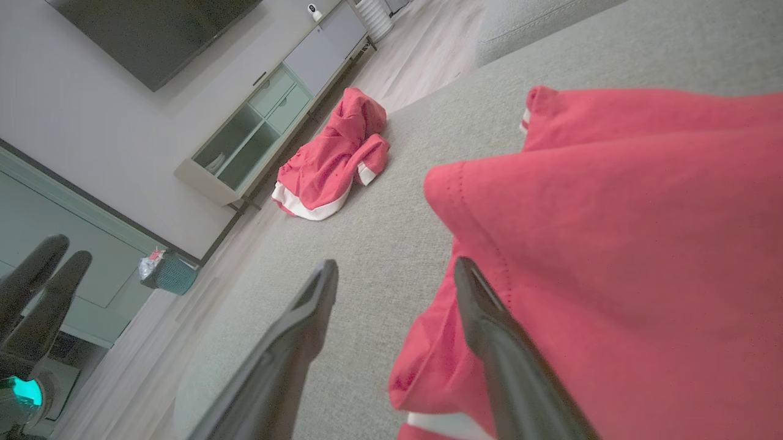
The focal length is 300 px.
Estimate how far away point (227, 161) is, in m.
1.935
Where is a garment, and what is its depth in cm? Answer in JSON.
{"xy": [344, 156], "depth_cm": 31.6}
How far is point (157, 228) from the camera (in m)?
1.841
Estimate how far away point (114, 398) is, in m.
1.591
